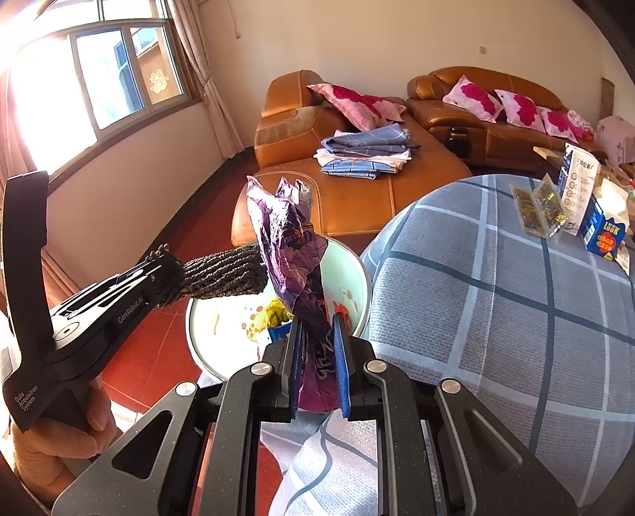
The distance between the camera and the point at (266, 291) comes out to 0.39 meters.
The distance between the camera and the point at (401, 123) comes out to 1.43 meters.
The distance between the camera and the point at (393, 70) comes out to 1.78 meters.
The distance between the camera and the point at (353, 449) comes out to 0.16 meters.
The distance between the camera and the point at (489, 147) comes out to 1.32 meters.
